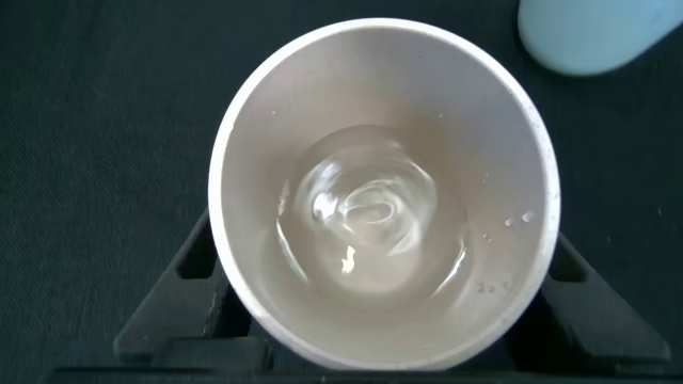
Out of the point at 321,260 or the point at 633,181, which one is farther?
the point at 633,181

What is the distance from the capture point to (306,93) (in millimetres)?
95

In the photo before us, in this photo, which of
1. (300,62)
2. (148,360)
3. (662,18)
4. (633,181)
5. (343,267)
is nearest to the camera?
(148,360)

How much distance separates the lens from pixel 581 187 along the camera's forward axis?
0.555 feet

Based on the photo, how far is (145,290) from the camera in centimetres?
17.3

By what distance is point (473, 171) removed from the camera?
0.101 meters

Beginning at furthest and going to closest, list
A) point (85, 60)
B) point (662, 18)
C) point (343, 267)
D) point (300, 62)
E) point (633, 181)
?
point (85, 60) > point (633, 181) > point (662, 18) > point (343, 267) > point (300, 62)

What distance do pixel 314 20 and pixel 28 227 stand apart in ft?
0.653

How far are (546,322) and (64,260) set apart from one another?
216mm

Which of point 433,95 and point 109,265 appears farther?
point 109,265

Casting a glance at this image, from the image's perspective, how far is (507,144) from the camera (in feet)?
0.278

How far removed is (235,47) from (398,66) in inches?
5.86

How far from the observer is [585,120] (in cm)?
17.8

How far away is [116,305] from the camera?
0.172 metres

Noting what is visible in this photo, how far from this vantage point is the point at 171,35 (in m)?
0.214

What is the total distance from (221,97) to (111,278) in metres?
0.113

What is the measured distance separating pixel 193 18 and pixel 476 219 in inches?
8.25

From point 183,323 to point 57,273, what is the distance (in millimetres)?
156

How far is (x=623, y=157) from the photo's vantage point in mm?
171

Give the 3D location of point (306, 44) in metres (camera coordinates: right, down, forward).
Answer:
(-0.007, -0.035, 0.082)

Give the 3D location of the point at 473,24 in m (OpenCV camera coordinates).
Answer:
(0.080, -0.096, 0.197)

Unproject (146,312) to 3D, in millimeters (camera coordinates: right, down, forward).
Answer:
(-41, 26, 74)

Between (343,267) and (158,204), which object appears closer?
(343,267)
